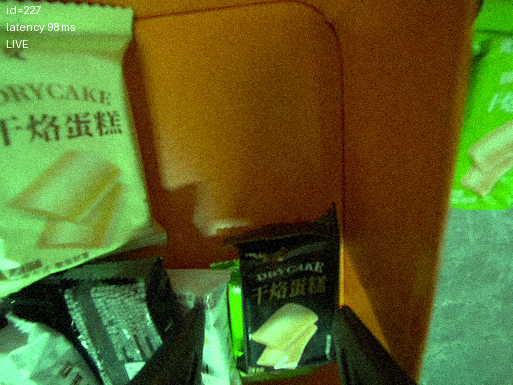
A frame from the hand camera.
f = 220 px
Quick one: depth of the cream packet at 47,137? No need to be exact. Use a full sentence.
Looking through the camera, the cream packet at 47,137 is about 68 millimetres away.
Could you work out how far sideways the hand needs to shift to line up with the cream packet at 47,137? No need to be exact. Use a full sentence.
The arm's lateral step to align the jaws with the cream packet at 47,137 is 68 millimetres to the left.
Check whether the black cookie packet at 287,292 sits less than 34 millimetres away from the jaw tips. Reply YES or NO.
YES
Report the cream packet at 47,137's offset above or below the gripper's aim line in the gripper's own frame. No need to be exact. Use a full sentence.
The vertical component of the cream packet at 47,137's offset from the gripper axis, in the wrist image, is 72 millimetres up.
